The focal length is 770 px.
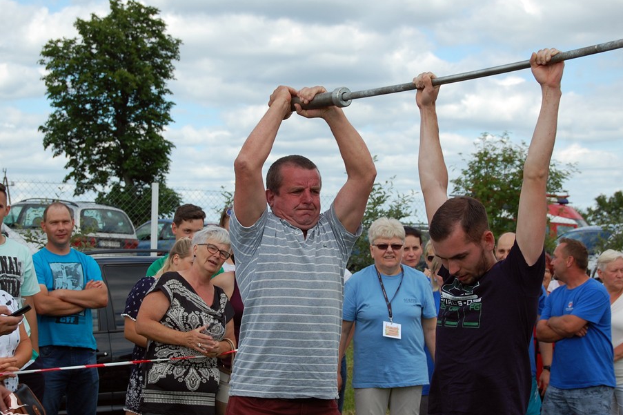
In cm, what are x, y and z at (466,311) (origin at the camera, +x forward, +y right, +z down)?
(331, 66, 44)

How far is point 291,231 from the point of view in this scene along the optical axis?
12.1 feet

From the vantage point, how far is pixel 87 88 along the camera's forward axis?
1542 inches

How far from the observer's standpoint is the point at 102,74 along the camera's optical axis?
38.9m

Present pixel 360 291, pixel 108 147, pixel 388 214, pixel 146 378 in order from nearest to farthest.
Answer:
1. pixel 146 378
2. pixel 360 291
3. pixel 388 214
4. pixel 108 147

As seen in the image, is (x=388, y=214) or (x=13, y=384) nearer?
(x=13, y=384)

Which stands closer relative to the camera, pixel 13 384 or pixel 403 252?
pixel 13 384

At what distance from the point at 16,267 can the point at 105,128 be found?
35418 mm

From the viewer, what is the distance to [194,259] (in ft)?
17.5

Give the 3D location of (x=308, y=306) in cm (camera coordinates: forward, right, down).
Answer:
(354, -1, 45)

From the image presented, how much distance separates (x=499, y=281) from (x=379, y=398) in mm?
3198

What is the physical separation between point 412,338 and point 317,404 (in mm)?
2808

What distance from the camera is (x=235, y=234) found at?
3.63 meters

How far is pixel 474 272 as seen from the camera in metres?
3.31

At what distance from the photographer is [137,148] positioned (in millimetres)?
38778

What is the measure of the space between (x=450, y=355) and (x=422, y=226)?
27.5ft

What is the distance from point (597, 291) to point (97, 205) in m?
7.50

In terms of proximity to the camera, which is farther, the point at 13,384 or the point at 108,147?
the point at 108,147

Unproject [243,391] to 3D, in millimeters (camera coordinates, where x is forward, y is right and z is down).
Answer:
(3504, -307, 837)

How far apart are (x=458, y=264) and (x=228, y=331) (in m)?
2.63

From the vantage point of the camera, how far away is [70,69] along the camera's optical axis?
38989 millimetres

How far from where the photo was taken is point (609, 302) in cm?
627

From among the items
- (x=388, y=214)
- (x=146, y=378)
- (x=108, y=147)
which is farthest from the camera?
(x=108, y=147)
